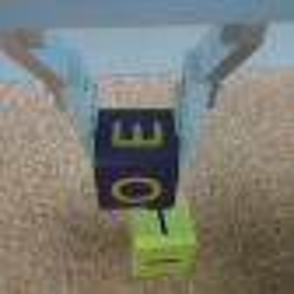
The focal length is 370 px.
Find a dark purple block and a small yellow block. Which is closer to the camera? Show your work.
Dark purple block: at (127, 173), depth ≈ 17.0 cm
Small yellow block: at (166, 246), depth ≈ 20.0 cm
Compare the depths: 17.0 < 20.0
Answer: dark purple block
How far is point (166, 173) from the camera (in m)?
0.172
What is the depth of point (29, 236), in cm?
23.3
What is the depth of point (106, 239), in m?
0.236
